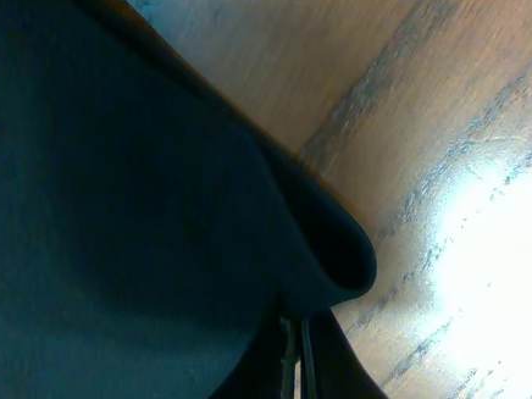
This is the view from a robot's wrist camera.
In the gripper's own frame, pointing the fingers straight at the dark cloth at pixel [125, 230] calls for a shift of 40 mm left and 22 mm up.
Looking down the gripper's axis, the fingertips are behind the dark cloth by 6 mm.
